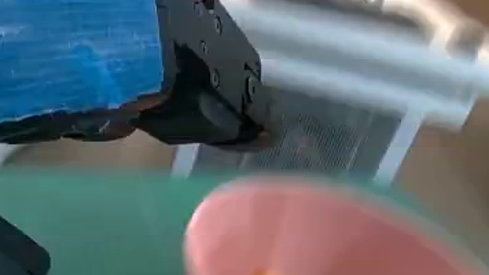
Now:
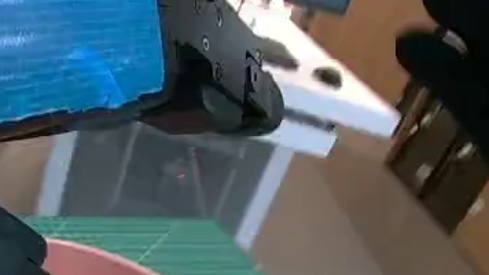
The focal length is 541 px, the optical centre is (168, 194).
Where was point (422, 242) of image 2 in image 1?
out of view
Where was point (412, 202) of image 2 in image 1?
out of view
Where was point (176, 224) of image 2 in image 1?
[344, 183]
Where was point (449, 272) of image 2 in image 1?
out of view
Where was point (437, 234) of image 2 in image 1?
out of view
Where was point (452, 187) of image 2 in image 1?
out of view
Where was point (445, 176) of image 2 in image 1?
out of view
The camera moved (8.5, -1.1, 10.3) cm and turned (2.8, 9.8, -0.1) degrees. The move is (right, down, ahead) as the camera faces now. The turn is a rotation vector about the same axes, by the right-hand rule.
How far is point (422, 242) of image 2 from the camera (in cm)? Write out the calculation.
Same point in image 1: out of view, so can't triangulate
Depth by eye ≈ 229.6 cm
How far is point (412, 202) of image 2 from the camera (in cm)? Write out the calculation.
Same point in image 1: out of view, so can't triangulate
Depth by eye ≈ 259.4 cm
